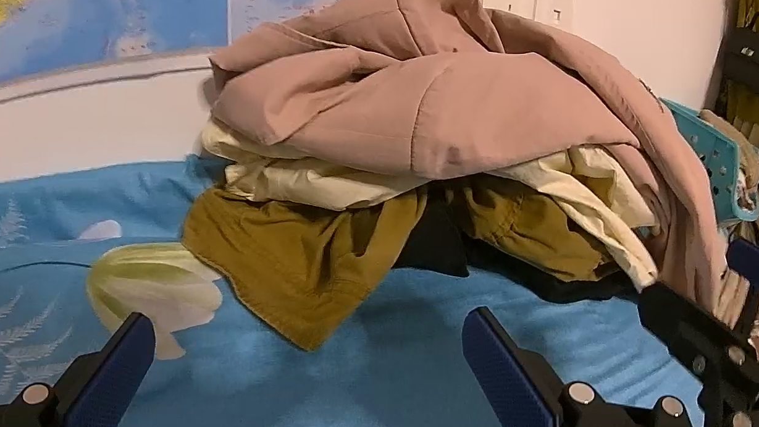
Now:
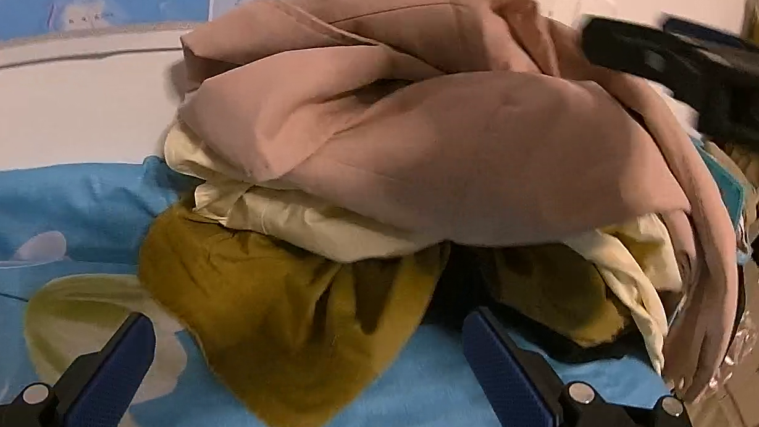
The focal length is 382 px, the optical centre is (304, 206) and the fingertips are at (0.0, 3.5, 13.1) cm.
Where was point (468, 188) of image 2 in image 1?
[418, 136]
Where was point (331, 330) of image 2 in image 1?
[334, 262]
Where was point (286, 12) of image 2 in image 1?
[283, 32]
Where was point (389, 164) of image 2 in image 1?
[359, 123]
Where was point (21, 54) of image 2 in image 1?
[83, 76]
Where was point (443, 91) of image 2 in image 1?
[399, 72]
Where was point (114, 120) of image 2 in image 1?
[160, 126]
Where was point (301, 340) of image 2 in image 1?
[313, 279]
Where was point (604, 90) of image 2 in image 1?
[542, 57]
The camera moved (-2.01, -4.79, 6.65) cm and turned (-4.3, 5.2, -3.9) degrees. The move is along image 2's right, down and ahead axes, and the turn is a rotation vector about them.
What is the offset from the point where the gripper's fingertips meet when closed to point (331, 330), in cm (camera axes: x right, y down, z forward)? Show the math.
Same point in image 1: (334, 262)
Lens distortion: small
With the camera's turn undone = (334, 262) rotated by (4.3, -5.2, 3.9) degrees = (296, 234)
Parallax in y = 234 - 330 = -96 px
Pixels from centre = 234 - 206 = 28 px
Depth = (focal length · move down - pixels from centre · move ahead) / parallax = (382 · (-4.79) - 28 · 6.65) / (-96) = (-1829.78 - 186.2) / (-96) = -2015.98 / (-96) = 21.0 cm
Right of the camera ≈ 1.5 cm
Down from the camera ≈ 7.1 cm
From the fingertips = (right, down, depth) - fingertips = (1.5, 7.1, 21.0) - (0.0, 3.5, 13.1) = (1.5, 3.6, 7.9) cm
Would the fingertips close on that exact spot? no
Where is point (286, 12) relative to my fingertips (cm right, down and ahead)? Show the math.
Same point in image 1: (283, 32)
Lens distortion: significant, but it mostly cancels in the depth
With the camera's turn undone = (283, 32) rotated by (4.3, -5.2, 3.9) degrees = (260, -8)
Parallax in x = 260 - 286 = -26 px
Pixels from centre = 260 - 304 = -44 px
Depth = (focal length · move right - pixels from centre · move ahead) / parallax = (382 · (-2.01) - (-44) · 6.65) / (-26) = (-767.82 - (-292.6)) / (-26) = -475.22 / (-26) = 18.3 cm
Right of the camera ≈ -1.0 cm
Down from the camera ≈ -10.3 cm
From the fingertips = (right, down, depth) - fingertips = (-1.0, -10.3, 18.3) - (0.0, 3.5, 13.1) = (-1.0, -13.8, 5.2) cm
Would the fingertips close on that exact spot? no
